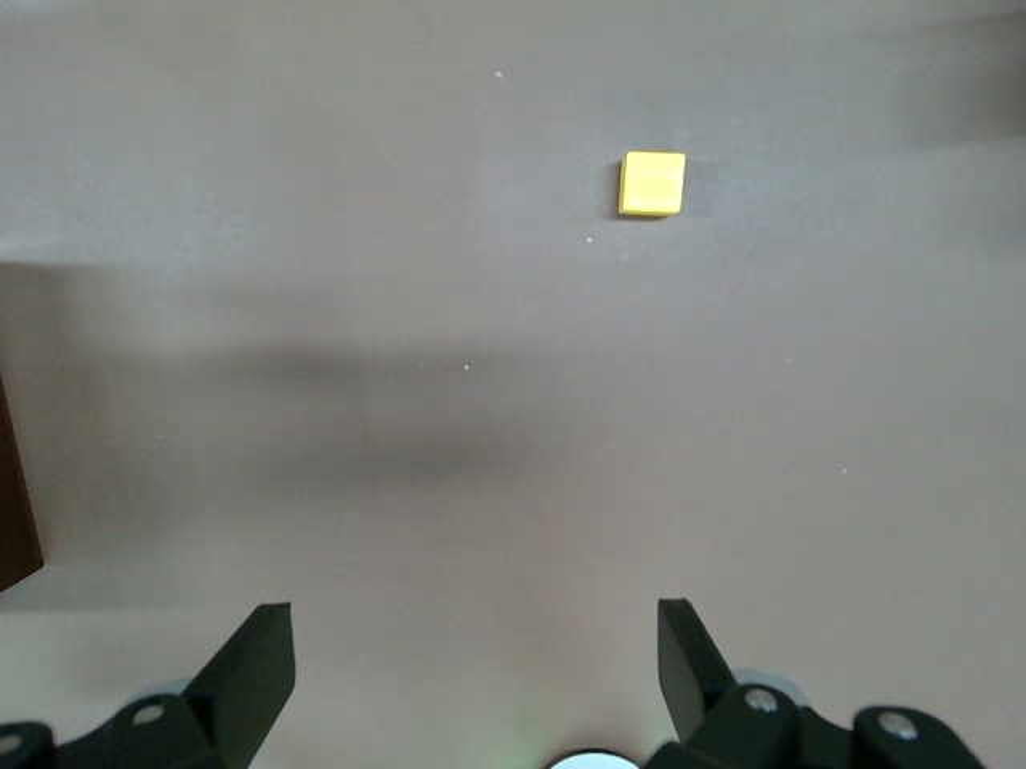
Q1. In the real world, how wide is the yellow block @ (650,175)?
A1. The yellow block @ (650,175): about 5.2 centimetres.

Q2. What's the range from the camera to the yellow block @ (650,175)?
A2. 53.0 centimetres or so.

